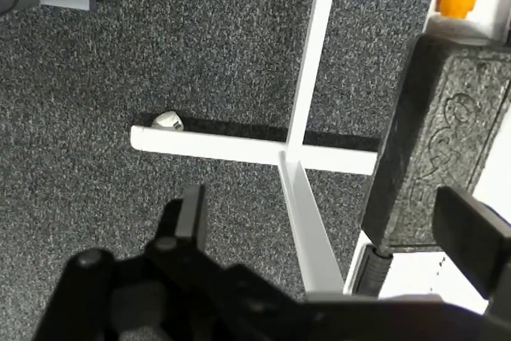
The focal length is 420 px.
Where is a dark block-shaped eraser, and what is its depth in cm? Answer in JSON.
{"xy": [461, 76], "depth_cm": 20.9}
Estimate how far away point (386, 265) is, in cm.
28.7
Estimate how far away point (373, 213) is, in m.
0.254
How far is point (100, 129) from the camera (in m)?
1.091
